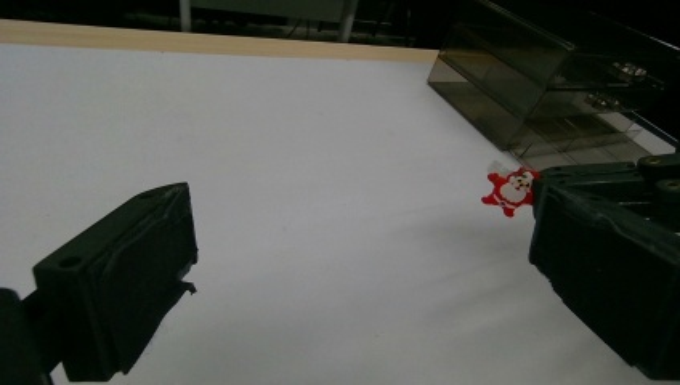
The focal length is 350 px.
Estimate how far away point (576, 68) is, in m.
0.30
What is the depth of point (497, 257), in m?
0.23
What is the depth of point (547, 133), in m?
0.39
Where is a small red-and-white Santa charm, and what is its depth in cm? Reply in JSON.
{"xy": [510, 196], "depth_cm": 16.6}
